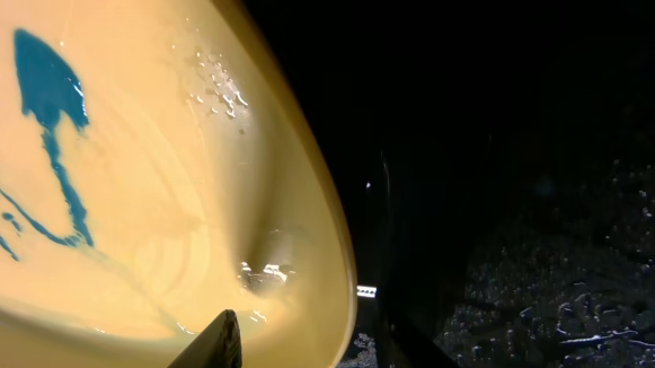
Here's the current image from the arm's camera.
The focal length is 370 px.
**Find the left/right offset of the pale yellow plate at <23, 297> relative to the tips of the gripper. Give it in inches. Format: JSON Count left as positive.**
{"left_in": 4.2}

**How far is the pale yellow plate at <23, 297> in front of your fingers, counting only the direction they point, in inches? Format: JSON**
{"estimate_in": 1.6}

